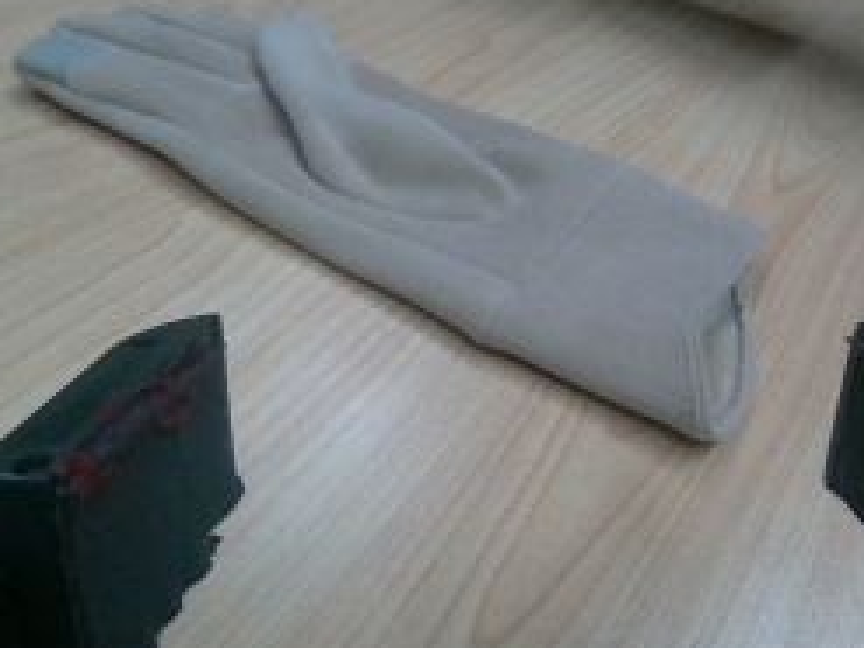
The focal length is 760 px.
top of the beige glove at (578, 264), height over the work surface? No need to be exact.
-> 2 cm.
